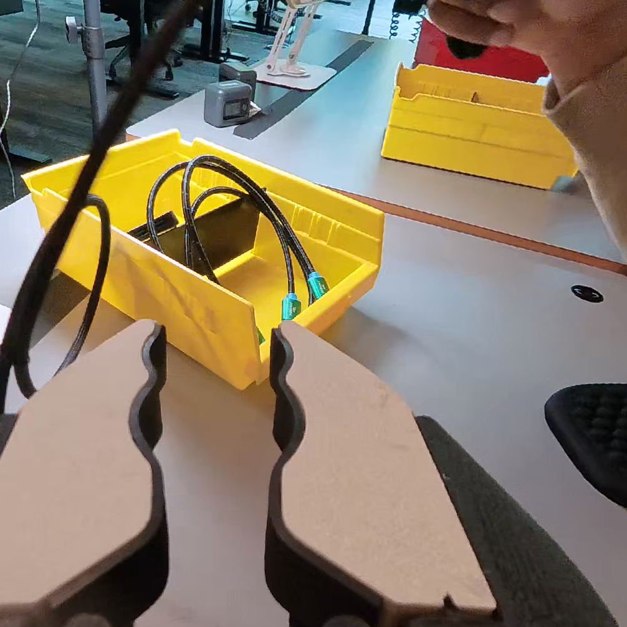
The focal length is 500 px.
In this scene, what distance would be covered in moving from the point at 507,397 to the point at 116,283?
0.377 m

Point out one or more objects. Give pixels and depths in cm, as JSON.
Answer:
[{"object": "yellow bin", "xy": [191, 302], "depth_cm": 39.9}, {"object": "bench", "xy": [496, 346], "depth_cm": 55.6}]

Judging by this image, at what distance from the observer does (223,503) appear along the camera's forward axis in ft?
1.113

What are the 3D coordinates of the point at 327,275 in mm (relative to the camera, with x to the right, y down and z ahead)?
(7, -37, 564)

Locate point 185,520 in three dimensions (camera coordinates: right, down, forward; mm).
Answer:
(-90, 143, 323)

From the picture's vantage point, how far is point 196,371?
0.436 meters

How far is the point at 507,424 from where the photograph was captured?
0.467 meters

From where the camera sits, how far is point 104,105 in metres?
0.767

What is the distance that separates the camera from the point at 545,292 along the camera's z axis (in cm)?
65.9

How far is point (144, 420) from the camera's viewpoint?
0.092 meters

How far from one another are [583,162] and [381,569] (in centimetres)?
40.6

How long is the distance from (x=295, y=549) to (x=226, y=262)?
0.522 metres

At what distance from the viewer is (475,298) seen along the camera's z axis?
2.035ft

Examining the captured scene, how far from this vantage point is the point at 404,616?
0.062 meters
